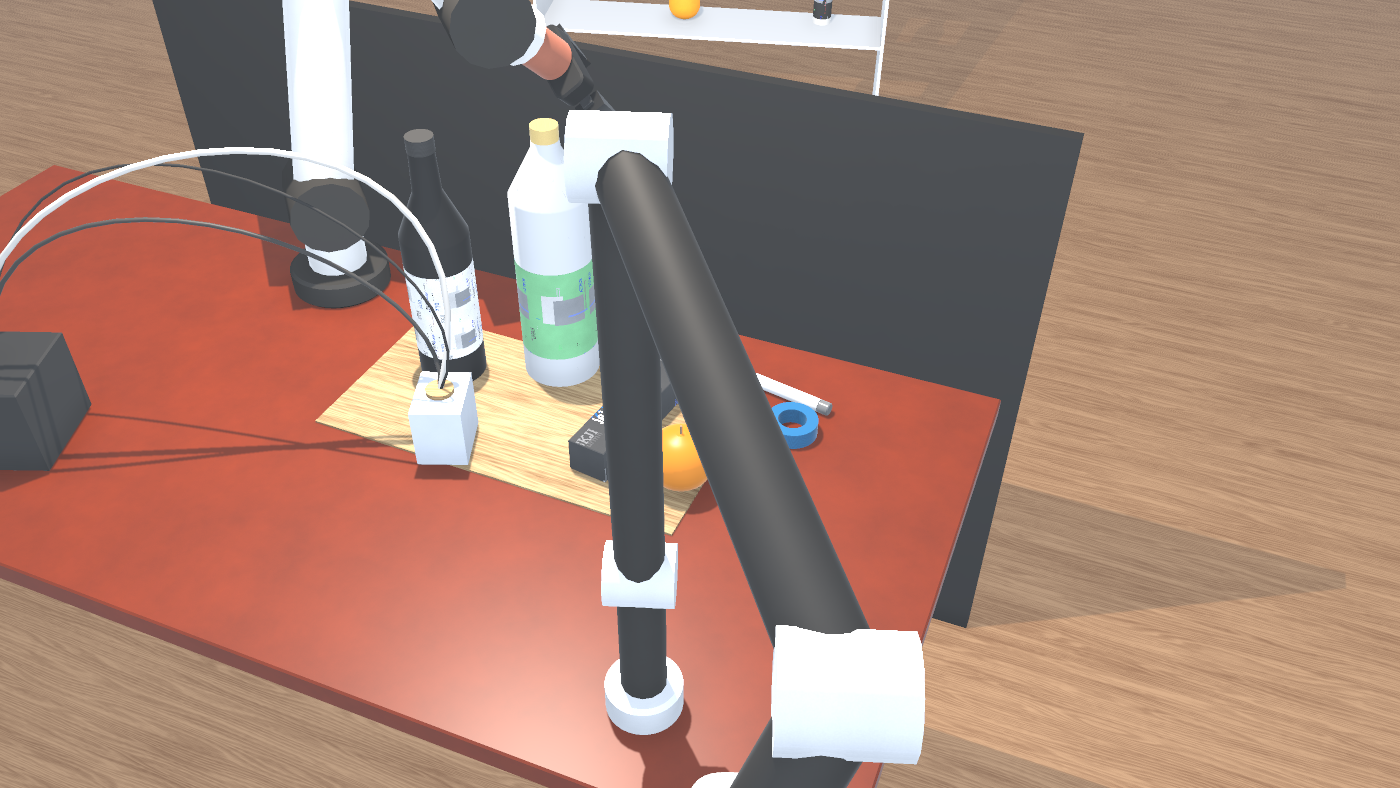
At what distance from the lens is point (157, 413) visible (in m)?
1.340

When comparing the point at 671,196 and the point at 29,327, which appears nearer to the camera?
the point at 671,196

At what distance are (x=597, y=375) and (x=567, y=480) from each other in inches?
7.08

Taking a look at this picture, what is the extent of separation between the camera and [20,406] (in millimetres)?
1204

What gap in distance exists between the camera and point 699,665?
107.7 cm

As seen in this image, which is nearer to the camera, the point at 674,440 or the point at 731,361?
the point at 731,361

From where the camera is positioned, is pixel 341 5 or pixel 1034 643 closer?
pixel 341 5

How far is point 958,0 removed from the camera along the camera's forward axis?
13.862 ft

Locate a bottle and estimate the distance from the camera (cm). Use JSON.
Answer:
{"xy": [552, 266], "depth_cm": 127.4}

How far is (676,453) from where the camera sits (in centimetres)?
120.4

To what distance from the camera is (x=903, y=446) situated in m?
1.310

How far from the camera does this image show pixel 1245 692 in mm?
1937

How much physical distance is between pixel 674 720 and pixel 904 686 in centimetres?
60.6

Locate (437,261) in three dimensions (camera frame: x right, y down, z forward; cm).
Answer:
(-26.5, -13.4, 119.7)

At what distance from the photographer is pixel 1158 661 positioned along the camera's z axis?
1.984m

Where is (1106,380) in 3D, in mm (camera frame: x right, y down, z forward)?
(878, -29, 2563)

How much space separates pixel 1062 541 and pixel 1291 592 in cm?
39.7

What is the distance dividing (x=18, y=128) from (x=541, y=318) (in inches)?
111.18
